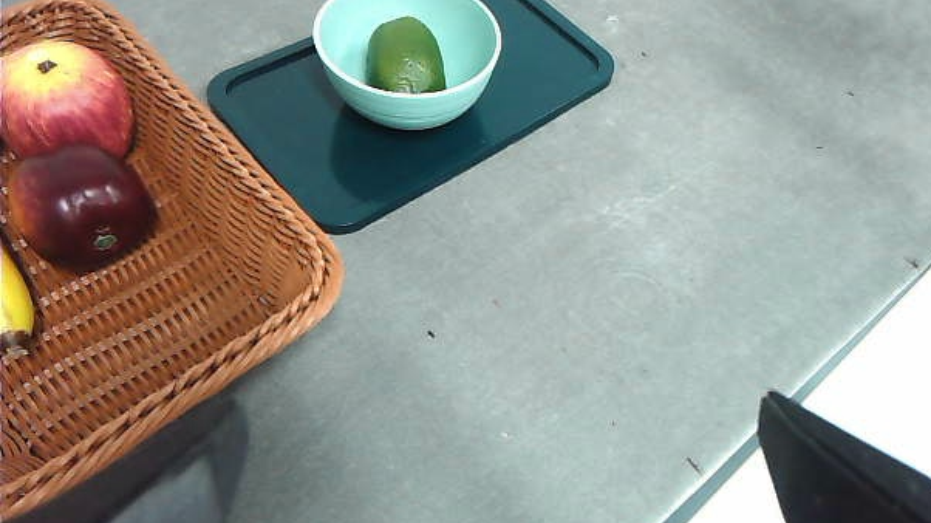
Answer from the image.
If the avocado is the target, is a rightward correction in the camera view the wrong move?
yes

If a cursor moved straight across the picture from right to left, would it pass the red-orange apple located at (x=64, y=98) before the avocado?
no

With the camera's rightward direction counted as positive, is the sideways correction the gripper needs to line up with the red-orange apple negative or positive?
negative

